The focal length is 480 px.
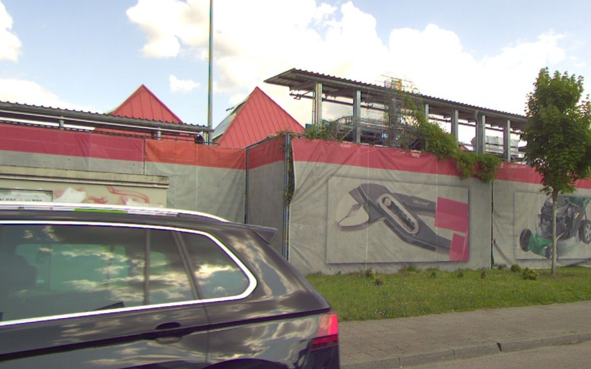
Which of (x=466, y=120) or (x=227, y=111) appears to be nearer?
(x=466, y=120)

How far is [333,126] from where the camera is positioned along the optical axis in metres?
14.9

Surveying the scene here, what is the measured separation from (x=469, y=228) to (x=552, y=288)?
536cm

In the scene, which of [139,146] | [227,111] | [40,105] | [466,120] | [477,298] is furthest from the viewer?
[227,111]

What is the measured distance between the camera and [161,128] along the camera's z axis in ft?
55.9

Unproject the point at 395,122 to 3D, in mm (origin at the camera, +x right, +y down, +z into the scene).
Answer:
(3305, -1970, 15984)

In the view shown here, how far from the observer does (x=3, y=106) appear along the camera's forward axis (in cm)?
1387

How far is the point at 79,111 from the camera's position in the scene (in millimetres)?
14818

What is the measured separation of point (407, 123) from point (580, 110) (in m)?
5.51

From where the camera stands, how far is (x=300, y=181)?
14259mm

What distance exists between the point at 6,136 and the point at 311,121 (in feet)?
28.1

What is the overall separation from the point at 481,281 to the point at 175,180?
386 inches

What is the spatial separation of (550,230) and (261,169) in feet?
33.0

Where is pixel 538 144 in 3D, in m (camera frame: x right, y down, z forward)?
(8.37, -1.35, 16.48)

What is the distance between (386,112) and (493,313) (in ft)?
27.1

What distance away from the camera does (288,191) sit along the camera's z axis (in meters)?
14.0

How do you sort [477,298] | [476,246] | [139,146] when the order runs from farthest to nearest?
[476,246] → [139,146] → [477,298]

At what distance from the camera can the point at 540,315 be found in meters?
9.29

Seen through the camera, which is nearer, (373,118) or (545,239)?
(373,118)

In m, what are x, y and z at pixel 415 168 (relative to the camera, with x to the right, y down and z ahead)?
(4.10, -0.52, 16.41)

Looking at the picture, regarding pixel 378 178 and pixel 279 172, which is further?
pixel 378 178

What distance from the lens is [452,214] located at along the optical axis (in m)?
17.1

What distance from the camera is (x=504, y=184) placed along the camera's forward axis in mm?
18463
